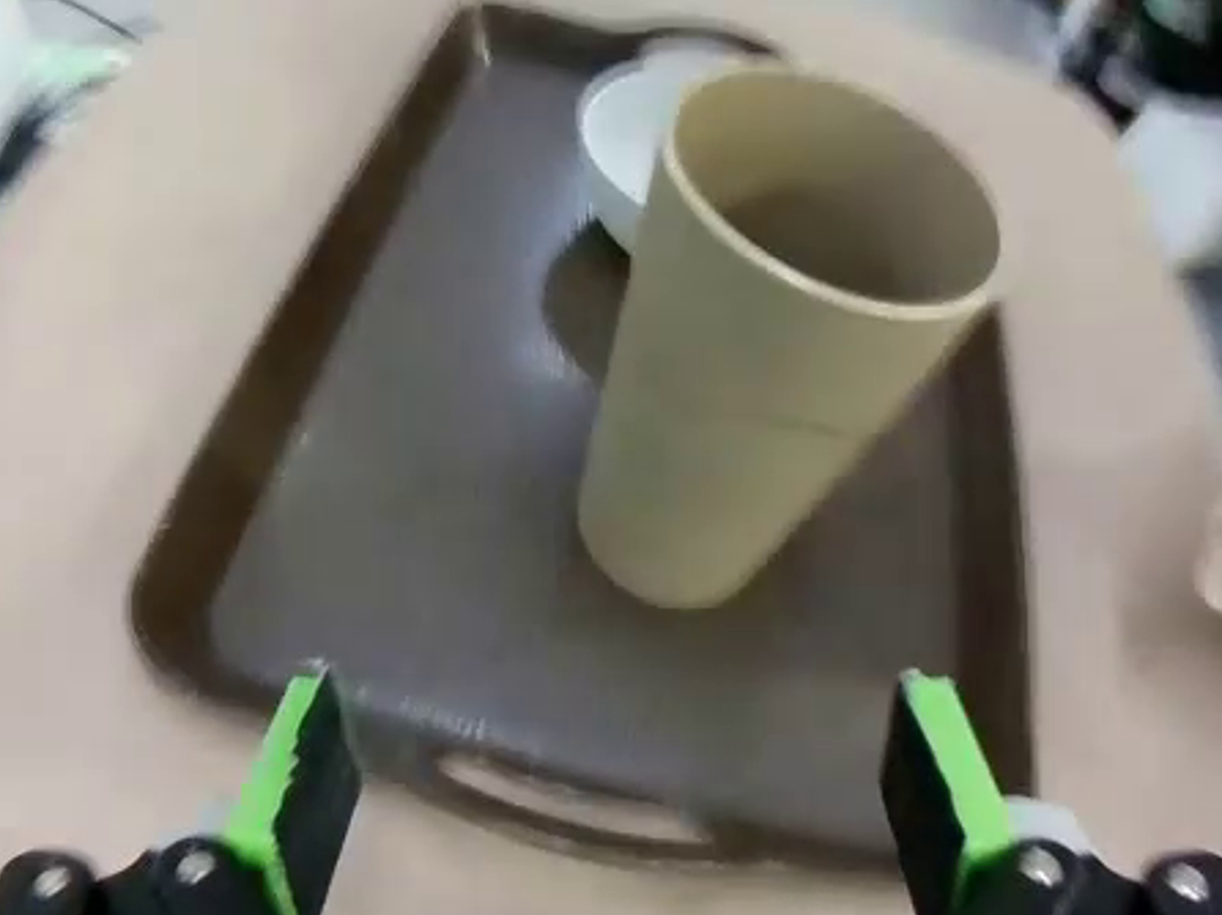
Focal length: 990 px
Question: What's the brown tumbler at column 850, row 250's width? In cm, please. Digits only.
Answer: 7.2

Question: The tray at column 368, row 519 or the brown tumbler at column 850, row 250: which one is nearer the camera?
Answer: brown tumbler

